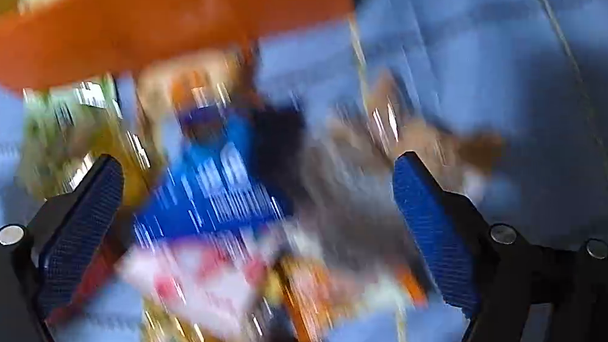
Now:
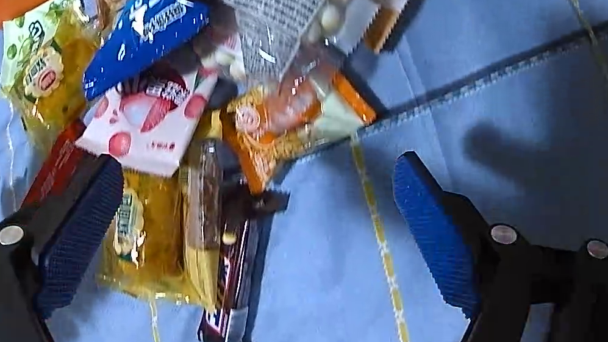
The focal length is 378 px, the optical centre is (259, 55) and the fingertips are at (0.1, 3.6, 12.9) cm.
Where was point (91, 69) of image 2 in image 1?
[144, 214]
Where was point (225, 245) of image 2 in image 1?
out of view
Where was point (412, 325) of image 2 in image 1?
out of view
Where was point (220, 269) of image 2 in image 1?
out of view
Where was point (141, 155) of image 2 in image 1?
[196, 307]
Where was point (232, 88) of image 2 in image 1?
[288, 244]
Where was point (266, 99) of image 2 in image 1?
[326, 271]
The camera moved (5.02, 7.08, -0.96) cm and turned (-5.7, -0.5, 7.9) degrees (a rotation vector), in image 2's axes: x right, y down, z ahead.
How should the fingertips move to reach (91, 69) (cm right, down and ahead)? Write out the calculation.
Same point in image 1: (144, 214)
Lens distortion: too large to triangulate
Estimated depth ≈ 20.6 cm
Right of the camera ≈ -9.8 cm
Down from the camera ≈ 0.9 cm
Offset = (right, down, depth) − fingertips = (-9.8, 0.9, 20.6) − (0.1, 3.6, 12.9) = (-9.9, -2.7, 7.7) cm
Between the fingers? no
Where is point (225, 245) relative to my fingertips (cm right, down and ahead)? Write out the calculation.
Same point in image 1: out of view, so can't triangulate
Estimated depth ≈ 18.3 cm
Right of the camera ≈ -1.8 cm
Down from the camera ≈ 10.2 cm
Offset = (right, down, depth) − fingertips = (-1.8, 10.2, 18.3) − (0.1, 3.6, 12.9) = (-1.9, 6.6, 5.4) cm
Between the fingers? no
